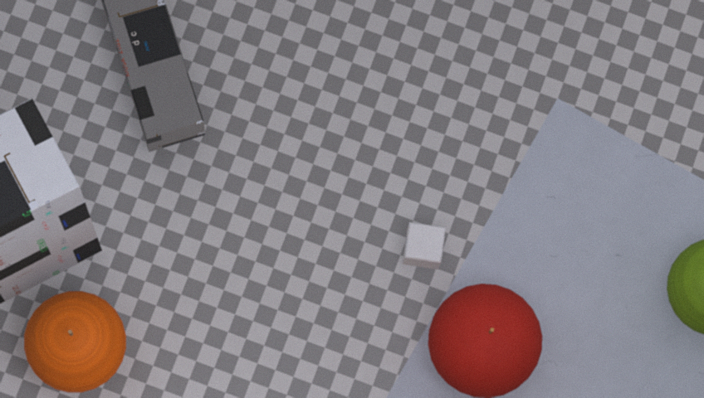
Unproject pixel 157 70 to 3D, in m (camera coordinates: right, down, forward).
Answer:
(-0.134, -0.089, 1.499)

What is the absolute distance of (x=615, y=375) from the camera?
1502 millimetres

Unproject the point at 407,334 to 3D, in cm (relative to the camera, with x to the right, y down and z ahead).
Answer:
(3.8, 9.4, 150.3)

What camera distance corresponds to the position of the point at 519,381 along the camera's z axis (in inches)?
57.09

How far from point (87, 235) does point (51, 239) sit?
0.045 m

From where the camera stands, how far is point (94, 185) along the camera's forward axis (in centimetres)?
151.7

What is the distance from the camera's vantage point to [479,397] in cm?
149.5

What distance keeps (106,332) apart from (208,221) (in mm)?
123

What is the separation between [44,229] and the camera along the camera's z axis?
4.482ft

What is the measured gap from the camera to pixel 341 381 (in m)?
1.494

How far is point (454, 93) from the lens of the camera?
154.3cm

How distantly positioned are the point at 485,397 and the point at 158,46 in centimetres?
33.0

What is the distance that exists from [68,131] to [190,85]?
9.7cm

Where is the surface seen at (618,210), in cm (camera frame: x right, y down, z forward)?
(18.7, 0.8, 152.8)

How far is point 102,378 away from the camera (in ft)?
4.744

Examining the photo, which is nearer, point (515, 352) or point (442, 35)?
point (515, 352)

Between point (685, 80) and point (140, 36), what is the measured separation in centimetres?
38.9

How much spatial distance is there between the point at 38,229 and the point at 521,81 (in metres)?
0.383

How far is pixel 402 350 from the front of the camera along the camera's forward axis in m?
1.500
